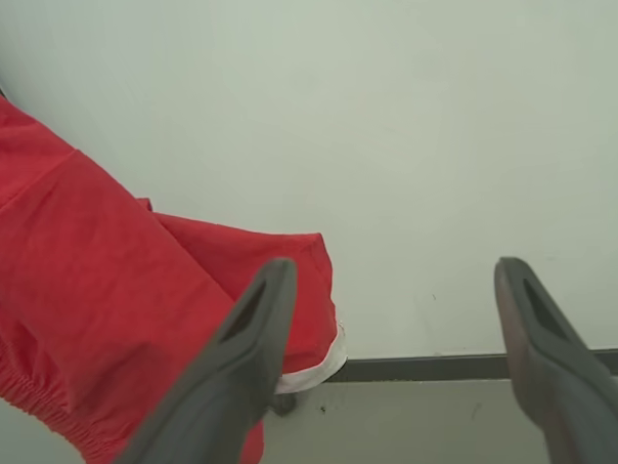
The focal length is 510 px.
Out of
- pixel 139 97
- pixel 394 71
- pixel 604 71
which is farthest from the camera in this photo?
pixel 139 97

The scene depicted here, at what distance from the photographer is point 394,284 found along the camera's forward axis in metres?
0.74

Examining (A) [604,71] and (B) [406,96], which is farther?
(B) [406,96]

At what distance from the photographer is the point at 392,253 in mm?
714

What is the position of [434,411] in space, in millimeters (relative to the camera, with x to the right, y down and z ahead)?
(197, 286, 769)

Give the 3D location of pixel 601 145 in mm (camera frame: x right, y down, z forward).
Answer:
(320, -98, 510)

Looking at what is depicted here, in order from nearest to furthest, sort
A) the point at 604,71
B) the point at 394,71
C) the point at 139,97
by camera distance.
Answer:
the point at 604,71
the point at 394,71
the point at 139,97

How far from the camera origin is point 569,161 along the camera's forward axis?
1.752 feet

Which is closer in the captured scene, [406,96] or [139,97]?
[406,96]

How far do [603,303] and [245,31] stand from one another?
1.859ft

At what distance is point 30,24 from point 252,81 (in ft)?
1.05

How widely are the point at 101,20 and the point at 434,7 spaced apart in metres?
0.43

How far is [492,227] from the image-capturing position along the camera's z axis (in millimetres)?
622

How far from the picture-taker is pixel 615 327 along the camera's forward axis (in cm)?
62.0

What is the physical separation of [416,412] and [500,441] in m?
0.15

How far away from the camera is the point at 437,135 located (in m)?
0.59

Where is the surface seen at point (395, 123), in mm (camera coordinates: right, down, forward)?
(104, -131, 605)

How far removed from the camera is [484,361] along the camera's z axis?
0.75m

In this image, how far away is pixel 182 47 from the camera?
0.68 meters

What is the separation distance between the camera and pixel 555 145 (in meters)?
0.53

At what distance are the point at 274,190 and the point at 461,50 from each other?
1.071ft

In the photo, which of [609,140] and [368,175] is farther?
[368,175]
